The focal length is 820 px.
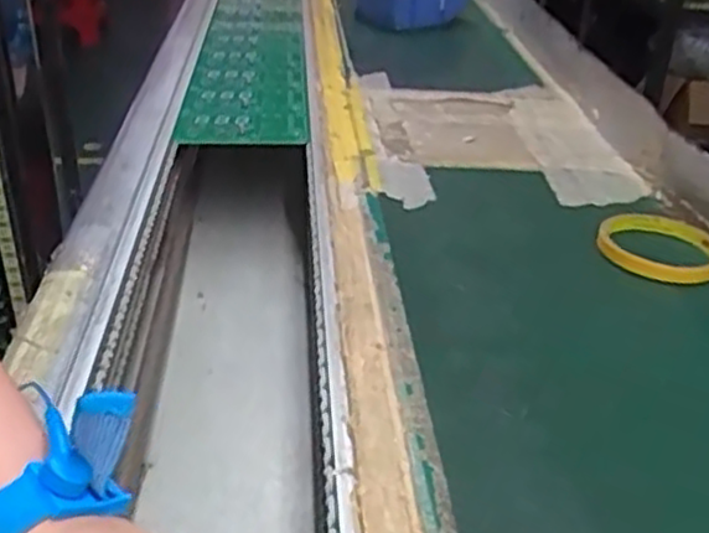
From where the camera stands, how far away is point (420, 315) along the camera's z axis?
0.495 metres

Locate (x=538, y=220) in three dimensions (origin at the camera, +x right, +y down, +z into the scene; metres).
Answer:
(0.144, -0.036, 0.643)

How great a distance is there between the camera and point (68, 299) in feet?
1.601

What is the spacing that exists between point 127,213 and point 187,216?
0.218 m

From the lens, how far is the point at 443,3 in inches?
47.06

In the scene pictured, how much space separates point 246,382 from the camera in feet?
2.032

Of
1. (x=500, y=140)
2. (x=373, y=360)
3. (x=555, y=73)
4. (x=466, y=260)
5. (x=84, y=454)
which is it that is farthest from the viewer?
(x=555, y=73)

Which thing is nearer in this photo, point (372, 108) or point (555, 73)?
point (372, 108)

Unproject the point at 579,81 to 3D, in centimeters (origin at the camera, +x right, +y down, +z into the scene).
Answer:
(26.1, -21.5, 95.0)

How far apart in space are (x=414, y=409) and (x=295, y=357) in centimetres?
24.0

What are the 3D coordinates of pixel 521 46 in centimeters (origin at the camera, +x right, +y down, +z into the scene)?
(23.6, -31.2, 115.9)

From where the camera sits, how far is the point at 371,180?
2.200 feet

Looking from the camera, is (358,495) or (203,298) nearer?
(358,495)

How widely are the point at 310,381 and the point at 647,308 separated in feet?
0.803

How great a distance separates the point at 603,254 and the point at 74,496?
0.423 meters

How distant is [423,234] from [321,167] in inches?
5.61

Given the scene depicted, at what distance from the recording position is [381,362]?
1.465ft

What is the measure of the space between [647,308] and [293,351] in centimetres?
26.6

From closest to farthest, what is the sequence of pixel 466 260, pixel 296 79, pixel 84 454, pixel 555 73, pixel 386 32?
pixel 84 454
pixel 466 260
pixel 296 79
pixel 555 73
pixel 386 32

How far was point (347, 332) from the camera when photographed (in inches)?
18.72

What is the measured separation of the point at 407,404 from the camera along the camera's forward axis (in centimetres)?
41.3

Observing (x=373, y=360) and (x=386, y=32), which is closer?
(x=373, y=360)

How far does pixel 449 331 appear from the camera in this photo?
0.479m
